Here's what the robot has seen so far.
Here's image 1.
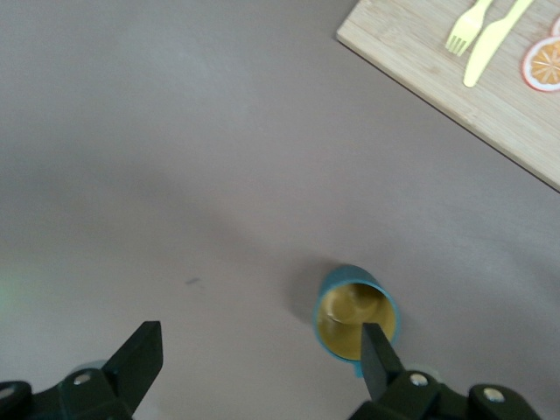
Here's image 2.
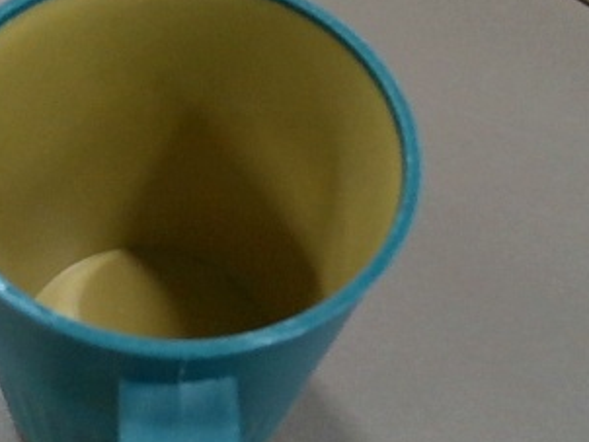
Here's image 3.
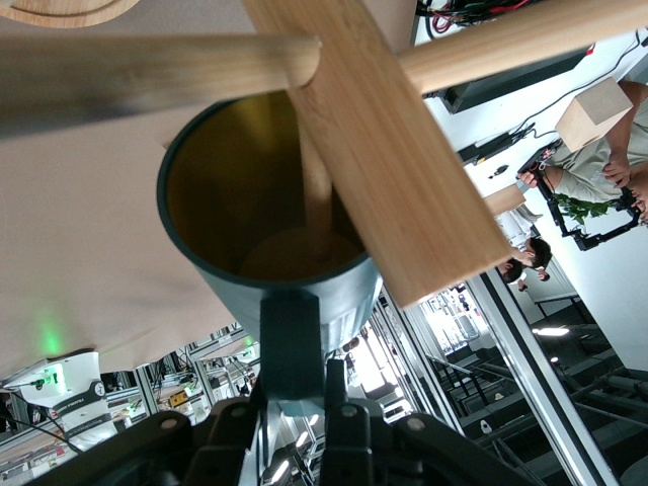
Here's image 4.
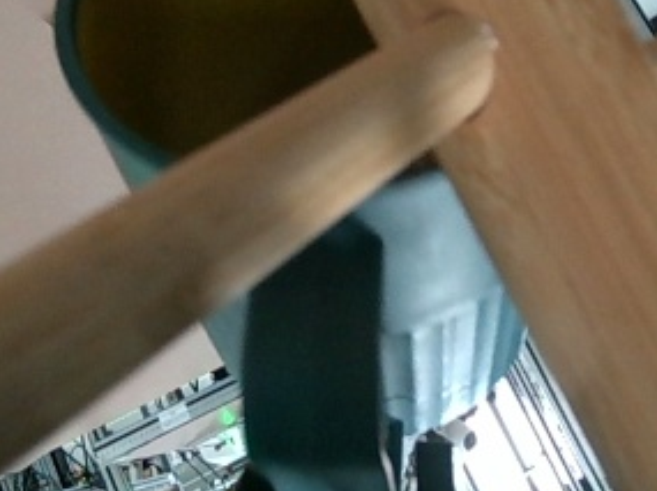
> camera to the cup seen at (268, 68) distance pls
16.7 cm
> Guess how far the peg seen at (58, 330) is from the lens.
6.5 cm
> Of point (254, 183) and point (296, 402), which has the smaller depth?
Point (254, 183)
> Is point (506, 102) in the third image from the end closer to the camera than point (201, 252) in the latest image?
No
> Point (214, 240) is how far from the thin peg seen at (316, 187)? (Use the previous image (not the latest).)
6.8 cm
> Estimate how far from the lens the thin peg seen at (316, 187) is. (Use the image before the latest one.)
10.8 cm
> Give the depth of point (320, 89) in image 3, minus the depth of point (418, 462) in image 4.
-7.6 cm
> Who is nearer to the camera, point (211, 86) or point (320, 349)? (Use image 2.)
Point (320, 349)
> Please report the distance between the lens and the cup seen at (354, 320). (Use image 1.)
41.9 cm
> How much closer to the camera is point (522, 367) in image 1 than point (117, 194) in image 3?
11.3 cm
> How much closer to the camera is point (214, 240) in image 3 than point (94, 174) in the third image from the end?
2.4 cm
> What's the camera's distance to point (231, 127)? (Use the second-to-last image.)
14.5 cm
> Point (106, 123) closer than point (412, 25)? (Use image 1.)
No
